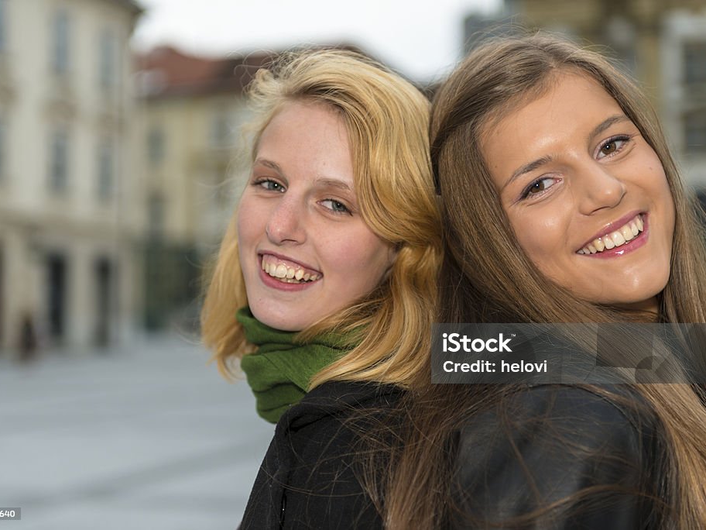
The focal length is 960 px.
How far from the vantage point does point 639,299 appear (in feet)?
4.92

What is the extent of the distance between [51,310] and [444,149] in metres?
27.1

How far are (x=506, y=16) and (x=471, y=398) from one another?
1.25m

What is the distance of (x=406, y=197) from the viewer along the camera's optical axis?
170cm

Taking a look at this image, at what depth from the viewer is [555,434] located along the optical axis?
44.3 inches

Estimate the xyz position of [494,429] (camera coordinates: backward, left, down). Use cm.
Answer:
(-118, -17, 20)

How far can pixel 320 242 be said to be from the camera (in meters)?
1.74

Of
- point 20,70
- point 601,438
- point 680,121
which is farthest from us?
point 680,121

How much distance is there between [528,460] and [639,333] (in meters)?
0.41

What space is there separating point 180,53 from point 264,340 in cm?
5012

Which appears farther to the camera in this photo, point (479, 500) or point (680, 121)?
point (680, 121)

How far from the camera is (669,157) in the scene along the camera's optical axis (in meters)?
1.70

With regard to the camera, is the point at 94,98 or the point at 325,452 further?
the point at 94,98

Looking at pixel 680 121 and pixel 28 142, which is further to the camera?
pixel 680 121

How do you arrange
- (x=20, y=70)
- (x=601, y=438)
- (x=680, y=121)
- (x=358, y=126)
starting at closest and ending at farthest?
1. (x=601, y=438)
2. (x=358, y=126)
3. (x=20, y=70)
4. (x=680, y=121)

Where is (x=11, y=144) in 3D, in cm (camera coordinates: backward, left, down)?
(-2480, 883, -312)

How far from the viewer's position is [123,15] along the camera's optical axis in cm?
2855

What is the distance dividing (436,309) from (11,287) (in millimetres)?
25145

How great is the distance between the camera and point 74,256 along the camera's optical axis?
27772 millimetres

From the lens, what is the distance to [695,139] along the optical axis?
32.2m

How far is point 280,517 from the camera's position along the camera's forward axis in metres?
1.46

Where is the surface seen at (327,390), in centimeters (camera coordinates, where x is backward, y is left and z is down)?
(-149, 4, 20)

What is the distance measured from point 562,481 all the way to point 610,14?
31.9 metres
